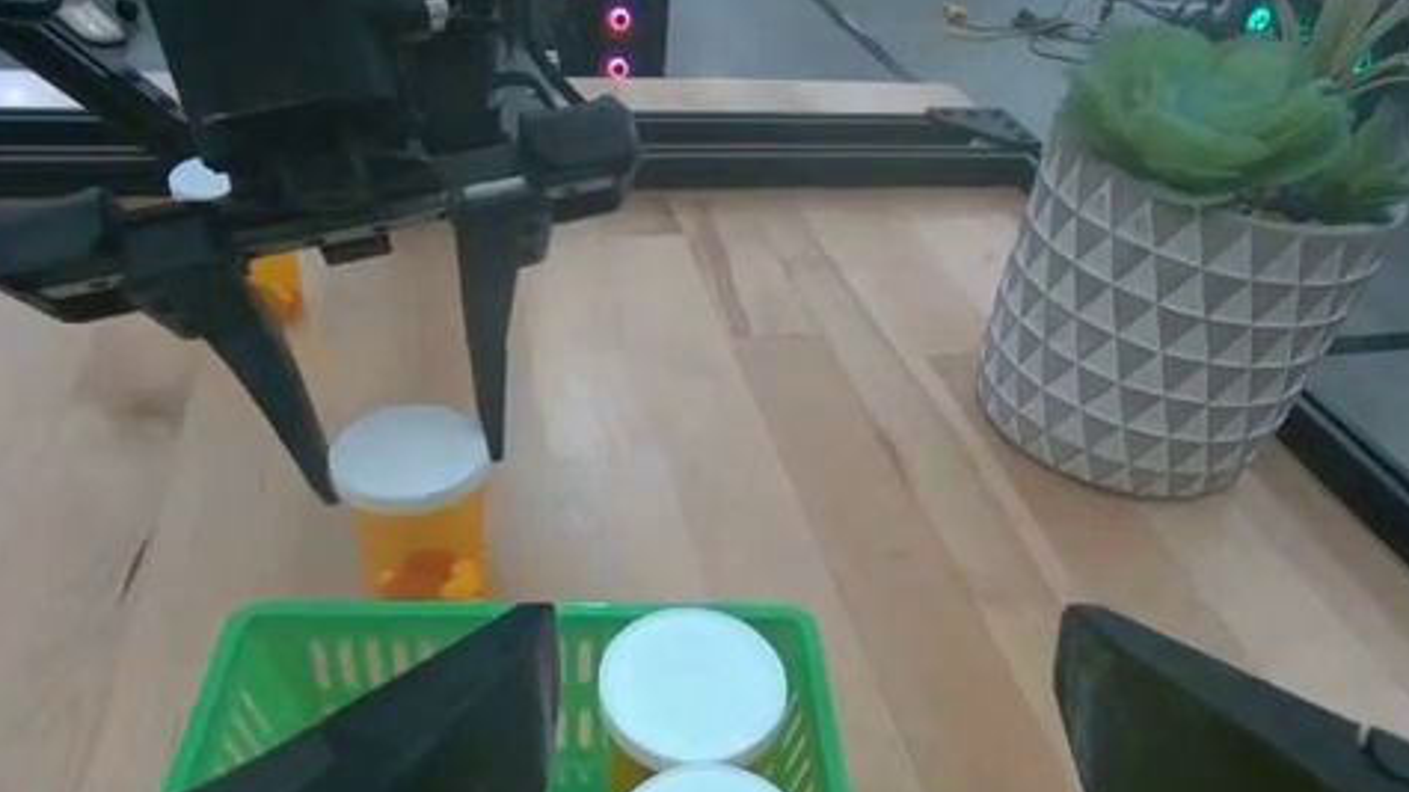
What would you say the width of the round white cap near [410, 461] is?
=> 4.5 cm
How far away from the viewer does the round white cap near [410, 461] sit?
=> 28.2 cm
